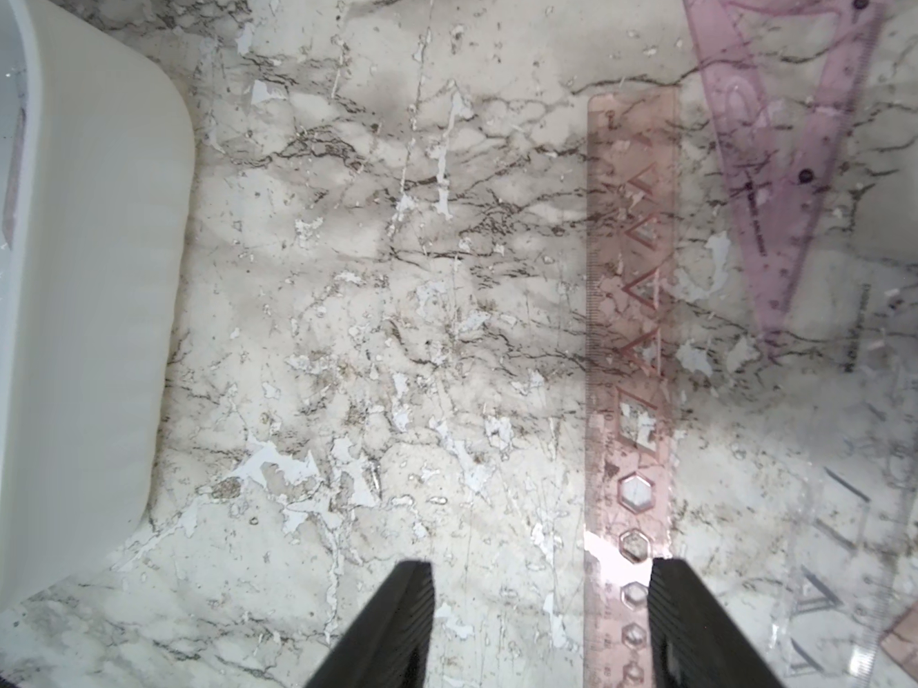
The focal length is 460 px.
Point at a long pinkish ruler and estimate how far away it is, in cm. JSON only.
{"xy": [633, 121], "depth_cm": 16.1}
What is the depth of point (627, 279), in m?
0.164
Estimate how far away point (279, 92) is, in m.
0.199
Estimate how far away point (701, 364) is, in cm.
15.9
